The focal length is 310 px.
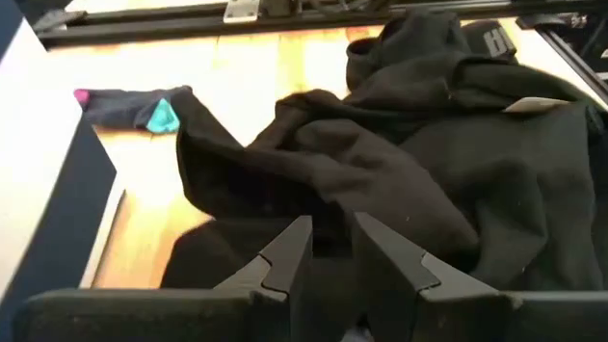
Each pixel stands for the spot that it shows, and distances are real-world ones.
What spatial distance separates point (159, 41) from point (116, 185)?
0.985 ft

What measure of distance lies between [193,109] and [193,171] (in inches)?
1.69

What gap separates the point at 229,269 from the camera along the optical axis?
0.526ft

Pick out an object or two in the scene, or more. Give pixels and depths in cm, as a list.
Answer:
- black garment [402,161]: 16.6 cm

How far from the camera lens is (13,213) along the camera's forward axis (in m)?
0.160

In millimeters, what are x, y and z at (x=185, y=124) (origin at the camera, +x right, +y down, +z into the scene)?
(-75, -29, 199)

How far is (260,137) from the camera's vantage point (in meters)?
0.297

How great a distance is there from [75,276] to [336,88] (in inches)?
12.34

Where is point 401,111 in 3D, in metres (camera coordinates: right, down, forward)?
(0.080, -0.049, 0.254)

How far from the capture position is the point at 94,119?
13.88 inches

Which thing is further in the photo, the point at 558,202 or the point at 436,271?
the point at 558,202

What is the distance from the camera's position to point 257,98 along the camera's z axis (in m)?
0.380

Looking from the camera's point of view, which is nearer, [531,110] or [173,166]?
[531,110]

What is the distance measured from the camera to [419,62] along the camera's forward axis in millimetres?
261

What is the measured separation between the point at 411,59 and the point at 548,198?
0.164 metres

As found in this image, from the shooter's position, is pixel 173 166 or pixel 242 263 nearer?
pixel 242 263

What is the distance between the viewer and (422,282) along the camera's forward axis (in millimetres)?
60

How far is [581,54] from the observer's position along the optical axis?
49.4cm
